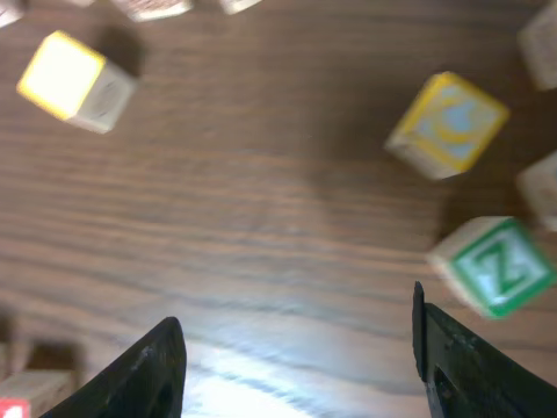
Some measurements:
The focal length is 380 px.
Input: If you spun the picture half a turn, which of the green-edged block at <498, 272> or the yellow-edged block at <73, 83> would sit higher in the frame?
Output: the green-edged block
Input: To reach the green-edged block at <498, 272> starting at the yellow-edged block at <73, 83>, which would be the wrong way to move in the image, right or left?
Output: left
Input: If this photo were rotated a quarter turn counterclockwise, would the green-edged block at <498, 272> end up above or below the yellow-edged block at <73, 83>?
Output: above
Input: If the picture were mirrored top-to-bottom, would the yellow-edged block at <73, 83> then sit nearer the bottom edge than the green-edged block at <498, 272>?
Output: yes
